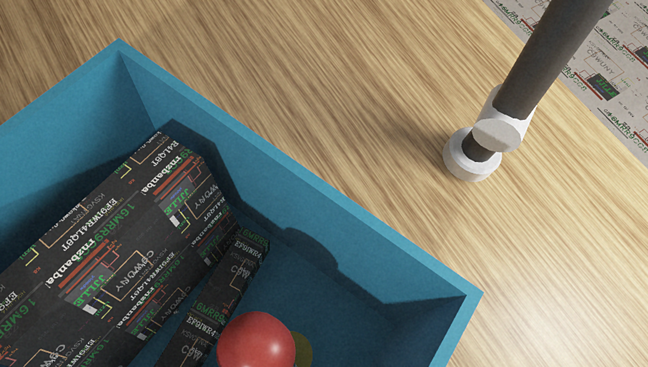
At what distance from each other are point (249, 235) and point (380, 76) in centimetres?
35.7

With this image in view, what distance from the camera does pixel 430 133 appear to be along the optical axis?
0.662 m

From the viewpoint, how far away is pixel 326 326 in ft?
1.705

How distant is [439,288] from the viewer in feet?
1.172

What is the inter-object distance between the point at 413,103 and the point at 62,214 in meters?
0.513

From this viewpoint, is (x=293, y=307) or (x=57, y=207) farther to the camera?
(x=293, y=307)

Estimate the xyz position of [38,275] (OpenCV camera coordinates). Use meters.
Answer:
(-0.237, 0.077, 0.349)

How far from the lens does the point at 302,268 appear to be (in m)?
0.546

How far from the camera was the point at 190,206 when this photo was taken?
0.424 metres

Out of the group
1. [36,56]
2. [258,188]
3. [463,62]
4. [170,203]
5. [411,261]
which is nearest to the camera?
[411,261]

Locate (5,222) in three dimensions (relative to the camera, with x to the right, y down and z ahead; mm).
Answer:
(-305, 38, 402)

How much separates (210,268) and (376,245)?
9.48 inches

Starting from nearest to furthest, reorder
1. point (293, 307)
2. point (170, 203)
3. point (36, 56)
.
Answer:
point (170, 203) < point (293, 307) < point (36, 56)

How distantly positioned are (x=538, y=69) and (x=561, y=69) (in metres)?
0.024

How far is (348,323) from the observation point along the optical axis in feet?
1.721

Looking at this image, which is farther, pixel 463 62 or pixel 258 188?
pixel 463 62

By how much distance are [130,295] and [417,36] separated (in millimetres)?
614

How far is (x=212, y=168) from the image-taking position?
498 millimetres

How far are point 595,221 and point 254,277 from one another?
0.509 m

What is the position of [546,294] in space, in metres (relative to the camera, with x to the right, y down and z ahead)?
(0.304, 0.152, 0.573)

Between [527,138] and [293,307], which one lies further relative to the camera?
[527,138]

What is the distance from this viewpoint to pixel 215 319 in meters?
0.464

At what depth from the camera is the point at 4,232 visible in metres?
0.409
